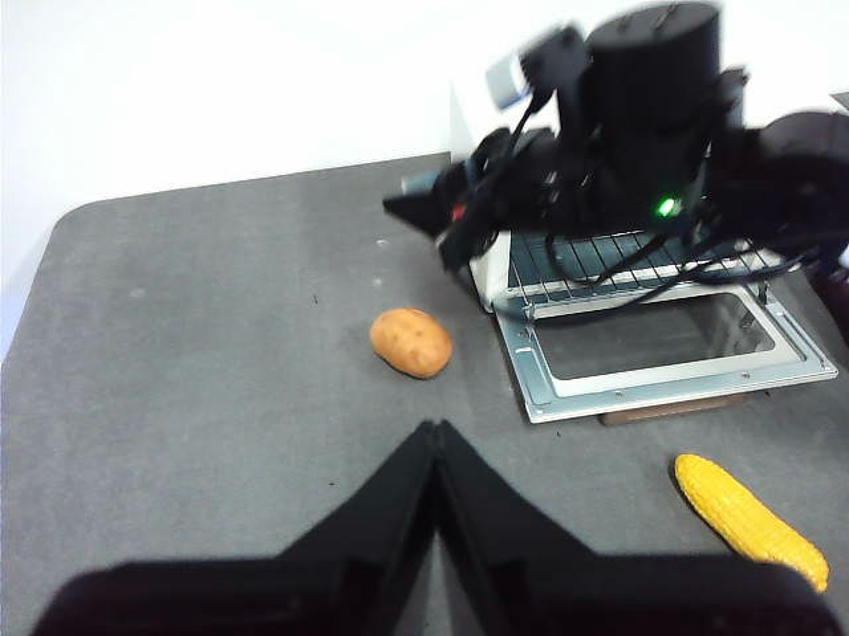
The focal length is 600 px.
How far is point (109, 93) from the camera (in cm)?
76.5
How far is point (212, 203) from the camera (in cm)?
85.0
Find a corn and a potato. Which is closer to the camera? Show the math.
Corn: pixel (732, 510), depth ≈ 48.0 cm
Potato: pixel (407, 337), depth ≈ 59.7 cm
Compare the depths: 48.0 < 59.7
Closer to the camera: corn
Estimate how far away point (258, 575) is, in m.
0.055
